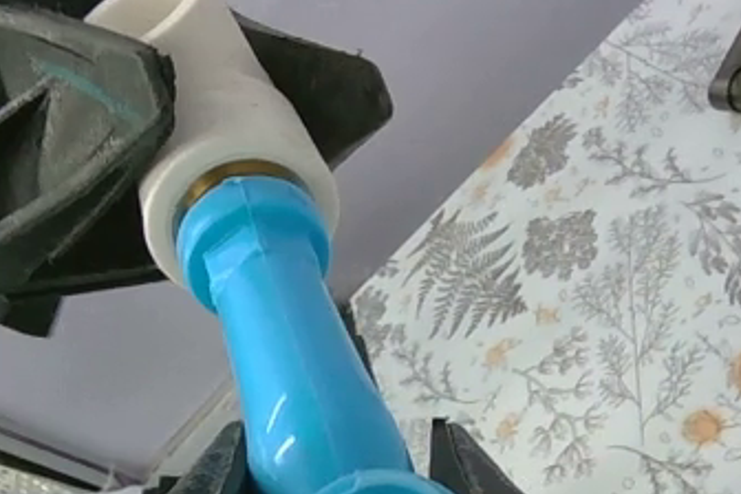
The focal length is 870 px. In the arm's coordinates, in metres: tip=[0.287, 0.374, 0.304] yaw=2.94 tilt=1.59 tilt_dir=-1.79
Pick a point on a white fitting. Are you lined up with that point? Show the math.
White fitting: pixel (234, 113)
Going straight down, the gripper lands at: (347, 444)
Gap right in the picture ≈ 0.010 m (measured parallel to the ground, though from here the point appears left of the landing spot)
Gap up in the picture ≈ 0.048 m
Picture right, in the arm's axes = (cos(yaw), sin(yaw)) = (cos(2.94), sin(2.94)) = (-0.980, 0.200)
Picture up, in the arm's axes = (-sin(yaw), cos(yaw)) = (-0.200, -0.980)
Move = gap right × picture right + gap up × picture up = 0.010 × (-0.980, 0.200) + 0.048 × (-0.200, -0.980) = (-0.019, -0.045) m
Goal = tip + move = (0.287, 0.374) + (-0.019, -0.045) = (0.268, 0.329) m
Distance to move = √((-0.019)² + (-0.045)²) = 0.049 m
Lined up (within 0.02 m)? 0.049 ≥ 0.02, so no
